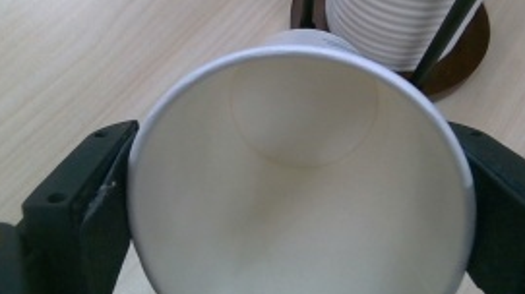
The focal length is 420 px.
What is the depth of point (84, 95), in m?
0.226
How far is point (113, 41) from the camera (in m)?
0.241
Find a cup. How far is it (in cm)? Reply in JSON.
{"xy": [303, 211], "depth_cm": 12.1}
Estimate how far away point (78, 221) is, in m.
0.066
